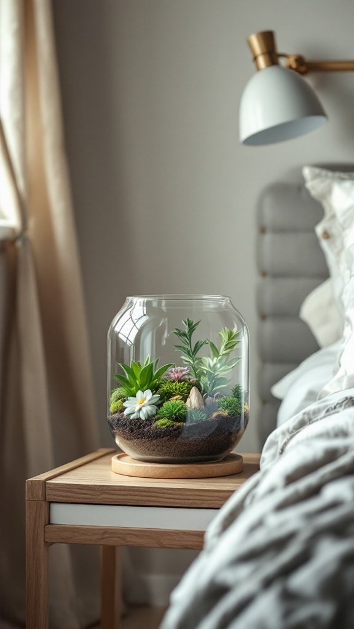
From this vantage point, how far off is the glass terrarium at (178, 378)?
1.51m.

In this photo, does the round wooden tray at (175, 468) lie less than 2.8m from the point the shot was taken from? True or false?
True.

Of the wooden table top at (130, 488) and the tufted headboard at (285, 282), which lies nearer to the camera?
The wooden table top.

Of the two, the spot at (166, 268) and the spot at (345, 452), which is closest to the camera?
The spot at (345, 452).

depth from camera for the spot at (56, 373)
2.11m.

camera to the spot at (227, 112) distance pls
2.18m.

